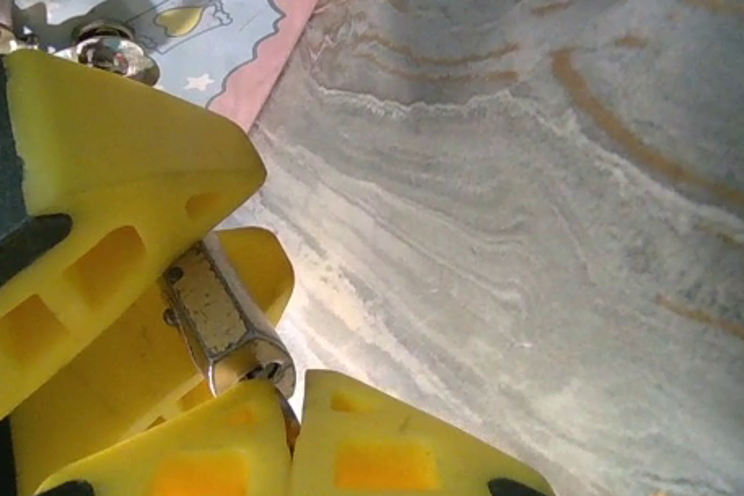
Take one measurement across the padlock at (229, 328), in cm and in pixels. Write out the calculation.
Real span ≈ 1.1 cm
Endpoints: (191, 351), (259, 310)
Span in the image = √((259 - 191)² + (351 - 310)²) = 79 px
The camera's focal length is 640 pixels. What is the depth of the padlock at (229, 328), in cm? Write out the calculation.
Depth = focal length × real span / span in the image = 640 × 1.1 / 79 = 8.9 cm
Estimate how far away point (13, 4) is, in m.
0.10
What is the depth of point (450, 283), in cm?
9.9
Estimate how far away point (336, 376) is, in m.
0.09
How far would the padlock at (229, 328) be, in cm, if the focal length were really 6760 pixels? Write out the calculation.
Depth = focal length × real span / span in the image = 6760 × 1.1 / 79 = 94.1 cm
